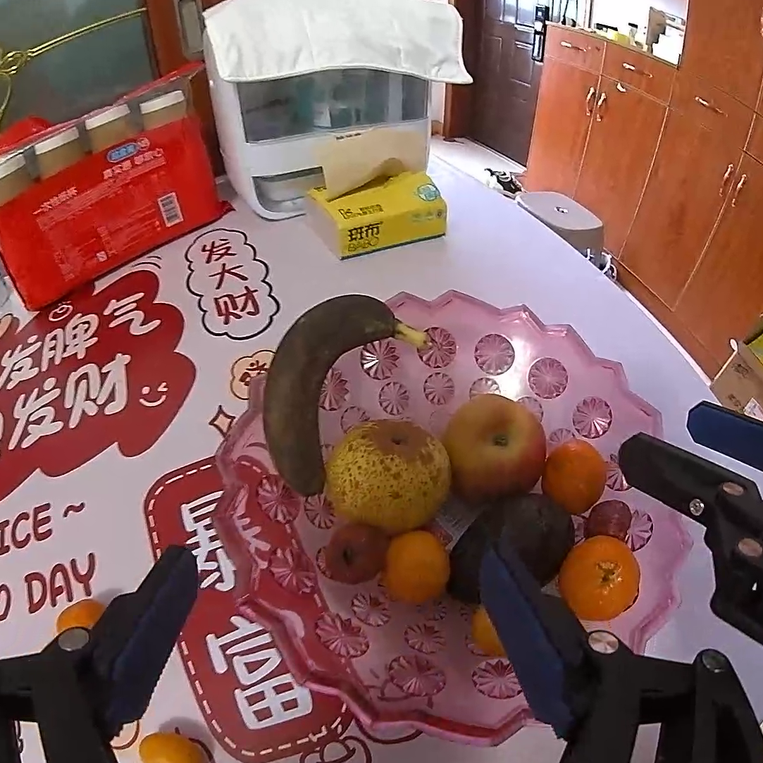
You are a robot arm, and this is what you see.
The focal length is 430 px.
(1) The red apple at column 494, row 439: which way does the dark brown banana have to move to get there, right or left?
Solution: right
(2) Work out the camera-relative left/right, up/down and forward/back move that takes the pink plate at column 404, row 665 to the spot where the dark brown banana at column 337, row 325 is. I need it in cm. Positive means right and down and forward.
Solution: [-3.2, -17.7, 6.0]
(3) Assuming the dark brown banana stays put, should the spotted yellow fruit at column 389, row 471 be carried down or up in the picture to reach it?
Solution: up
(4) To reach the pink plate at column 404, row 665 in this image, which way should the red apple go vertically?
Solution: down
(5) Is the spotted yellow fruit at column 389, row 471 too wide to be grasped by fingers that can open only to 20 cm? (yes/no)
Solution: no
